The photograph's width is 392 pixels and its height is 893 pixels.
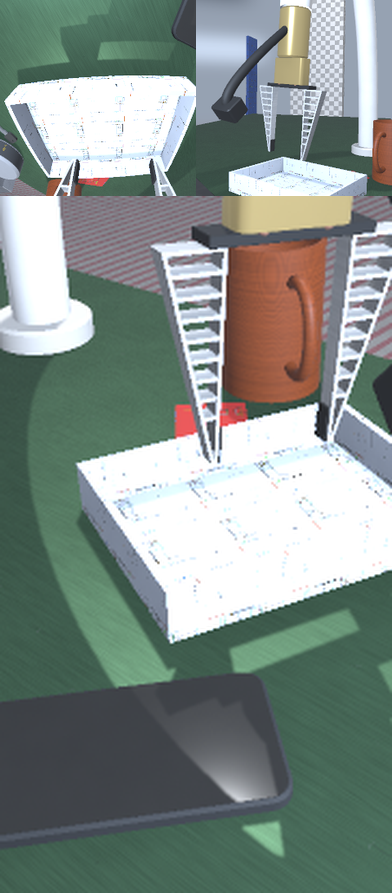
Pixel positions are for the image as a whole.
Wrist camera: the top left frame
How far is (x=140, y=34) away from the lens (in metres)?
0.13

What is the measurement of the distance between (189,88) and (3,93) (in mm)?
209

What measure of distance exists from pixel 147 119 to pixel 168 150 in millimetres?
61

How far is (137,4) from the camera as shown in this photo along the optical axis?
11.2cm

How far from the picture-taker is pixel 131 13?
0.383 feet

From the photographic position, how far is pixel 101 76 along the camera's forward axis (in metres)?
0.15

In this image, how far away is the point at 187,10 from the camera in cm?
10.2

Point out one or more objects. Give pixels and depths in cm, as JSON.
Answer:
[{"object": "can", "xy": [1, 158], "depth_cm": 18.2}, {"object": "key", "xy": [6, 134], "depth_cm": 19.6}, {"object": "tray", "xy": [104, 122], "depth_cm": 18.0}]

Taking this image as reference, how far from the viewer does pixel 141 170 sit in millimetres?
196

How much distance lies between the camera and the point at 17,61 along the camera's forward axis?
0.465 feet

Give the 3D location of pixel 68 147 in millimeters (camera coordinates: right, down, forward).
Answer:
(-43, 70, 205)

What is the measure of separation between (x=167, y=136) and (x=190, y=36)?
0.14 m

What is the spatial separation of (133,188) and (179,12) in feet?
1.12

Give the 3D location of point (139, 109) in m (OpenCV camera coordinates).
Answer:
(0.048, 0.013, 0.168)

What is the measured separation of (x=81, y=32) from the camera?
12.8 cm
